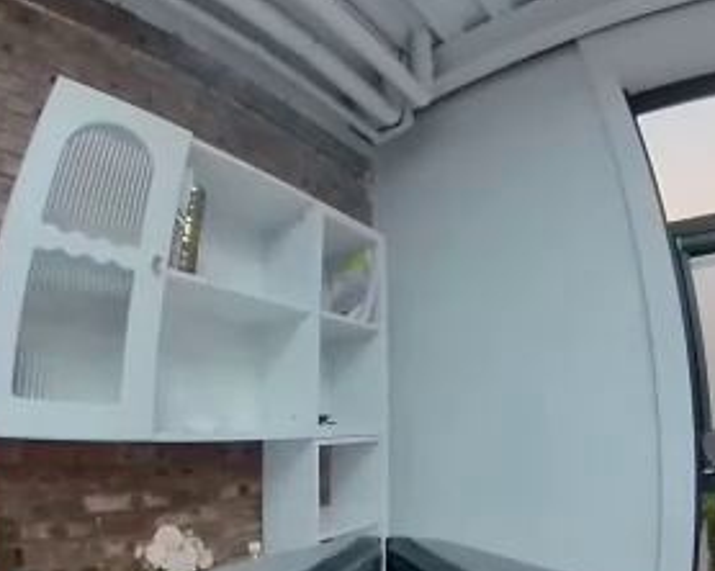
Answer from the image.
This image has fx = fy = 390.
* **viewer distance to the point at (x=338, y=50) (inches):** 58.0
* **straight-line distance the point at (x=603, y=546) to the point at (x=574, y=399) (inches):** 17.9
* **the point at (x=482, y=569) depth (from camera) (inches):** 3.0
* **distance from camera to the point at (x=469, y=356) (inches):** 52.1
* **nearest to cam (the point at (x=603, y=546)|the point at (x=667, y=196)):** point at (x=603, y=546)
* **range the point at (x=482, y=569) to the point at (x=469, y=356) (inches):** 51.6
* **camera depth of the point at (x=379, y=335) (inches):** 47.0
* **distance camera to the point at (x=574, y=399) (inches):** 41.0
